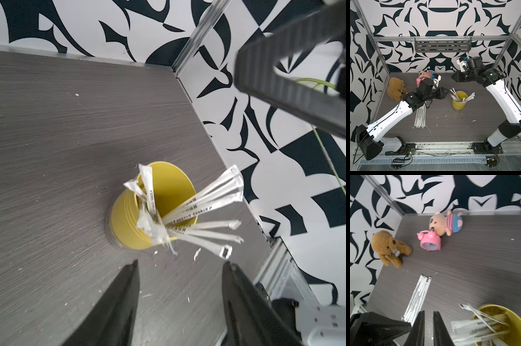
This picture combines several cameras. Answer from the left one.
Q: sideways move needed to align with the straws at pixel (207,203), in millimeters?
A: right 47 mm
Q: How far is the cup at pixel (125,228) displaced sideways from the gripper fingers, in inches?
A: left 3.1 in
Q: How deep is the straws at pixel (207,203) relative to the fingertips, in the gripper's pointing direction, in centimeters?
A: ~18.7 cm
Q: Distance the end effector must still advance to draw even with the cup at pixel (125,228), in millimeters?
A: ~164 mm
